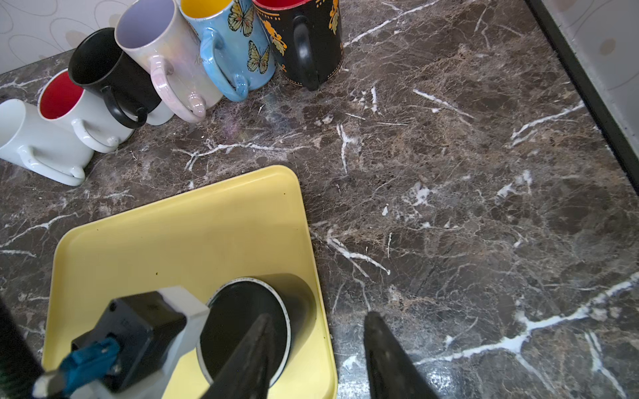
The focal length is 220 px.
yellow tray in frame ... YES.
